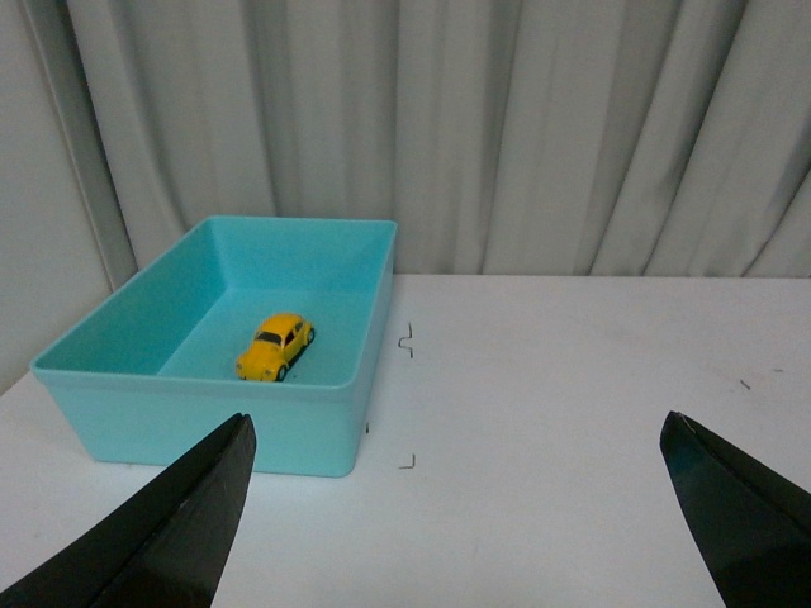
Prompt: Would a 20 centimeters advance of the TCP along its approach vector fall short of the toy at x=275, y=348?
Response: yes

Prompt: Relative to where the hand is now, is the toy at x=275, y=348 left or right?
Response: left

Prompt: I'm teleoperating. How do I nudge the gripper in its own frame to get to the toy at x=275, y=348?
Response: 12.8 centimeters to the left; 19.4 centimeters down; 31.0 centimeters forward

